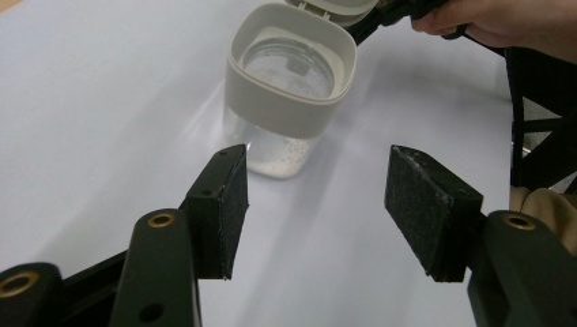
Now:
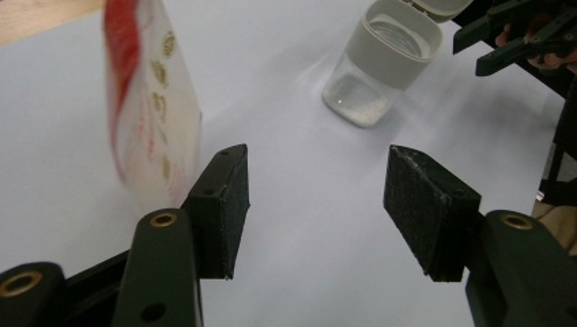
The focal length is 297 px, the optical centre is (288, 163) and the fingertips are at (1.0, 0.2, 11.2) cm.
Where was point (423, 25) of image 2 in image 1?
[328, 32]
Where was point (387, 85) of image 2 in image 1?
[293, 137]
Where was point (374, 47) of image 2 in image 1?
[260, 94]
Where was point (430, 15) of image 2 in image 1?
[334, 17]
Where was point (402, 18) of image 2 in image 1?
[297, 27]
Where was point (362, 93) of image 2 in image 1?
[269, 142]
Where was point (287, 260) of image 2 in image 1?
out of view
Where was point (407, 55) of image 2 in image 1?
[307, 99]
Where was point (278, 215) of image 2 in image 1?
out of view
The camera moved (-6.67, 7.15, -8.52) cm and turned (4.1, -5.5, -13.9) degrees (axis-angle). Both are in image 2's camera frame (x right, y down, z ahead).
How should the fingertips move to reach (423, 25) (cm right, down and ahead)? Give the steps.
Match in image 1: (328, 32)
Lens distortion: small
Without the rotation = (328, 32) rotated by (-4.1, 5.5, 13.9) degrees = (384, 71)
Parallax in y = 71 − 25 = 46 px
Pixels from centre = 71 − 163 = -92 px
Depth = (focal length × move down − pixels from centre × move ahead) / parallax = (297 × 7.15 − (-92) × (-8.52)) / 46 = (2123.55 − 783.84) / 46 = 1339.71 / 46 = 29.1 cm
Right of the camera ≈ 13.4 cm
Down from the camera ≈ -13.7 cm
Offset = (right, down, depth) − fingertips = (13.4, -13.7, 29.1) − (1.0, 0.2, 11.2) = (12.4, -13.9, 17.9) cm
Would the fingertips close on that exact spot? no
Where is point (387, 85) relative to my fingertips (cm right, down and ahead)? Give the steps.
Match in image 1: (293, 137)
Lens distortion: small
Without the rotation = (293, 137) rotated by (-4.1, 5.5, 13.9) degrees = (325, 163)
Parallax in y = 163 − 85 = 78 px
Pixels from centre = 163 − 163 = 0 px
Depth = (focal length × move down − pixels from centre × move ahead) / parallax = (297 × 7.15 − 0 × (-8.52)) / 78 = (2123.55 − 0) / 78 = 2123.55 / 78 = 27.2 cm
Right of the camera = (x − centre x) × depth / focal length = (387 − 288) × 27.2 / 297 = 9.1 cm
Down from the camera = (y − centre y) × depth / focal length = (85 − 163) × 27.2 / 297 = -7.1 cm
Offset = (right, down, depth) − fingertips = (9.1, -7.1, 27.2) − (1.0, 0.2, 11.2) = (8.1, -7.3, 16.0) cm
Would the fingertips close on that exact spot? no
